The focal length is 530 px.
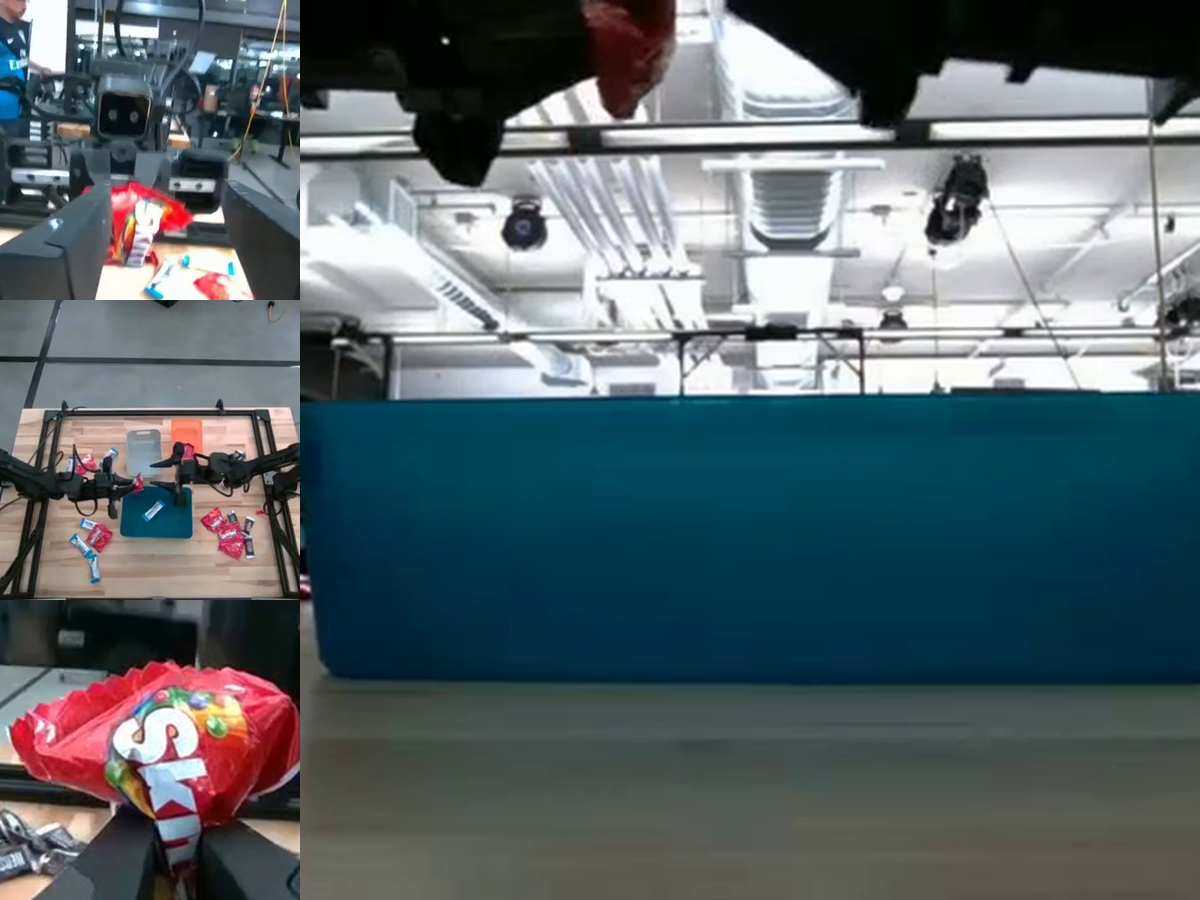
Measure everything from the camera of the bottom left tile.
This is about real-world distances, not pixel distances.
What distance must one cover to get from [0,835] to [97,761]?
1.643 ft

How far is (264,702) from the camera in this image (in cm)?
9.9

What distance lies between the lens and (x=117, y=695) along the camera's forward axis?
0.340 ft

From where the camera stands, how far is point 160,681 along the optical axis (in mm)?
102

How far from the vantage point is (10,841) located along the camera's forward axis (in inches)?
21.81

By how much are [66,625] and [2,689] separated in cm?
410.0

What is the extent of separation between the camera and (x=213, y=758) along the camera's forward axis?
0.093 m

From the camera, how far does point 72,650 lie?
0.211m

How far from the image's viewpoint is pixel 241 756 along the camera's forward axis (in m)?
0.094

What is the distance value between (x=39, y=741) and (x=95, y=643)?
0.120 m

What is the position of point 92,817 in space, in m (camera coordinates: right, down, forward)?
(-0.069, 0.079, 0.629)

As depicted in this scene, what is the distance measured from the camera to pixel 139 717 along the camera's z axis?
9.6 centimetres

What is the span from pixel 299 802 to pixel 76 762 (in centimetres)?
58.5

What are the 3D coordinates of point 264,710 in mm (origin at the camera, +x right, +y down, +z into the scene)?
(21, -7, 98)

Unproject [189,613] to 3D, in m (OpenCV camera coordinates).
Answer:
(0.015, -0.053, 0.205)

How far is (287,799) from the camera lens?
2.117ft
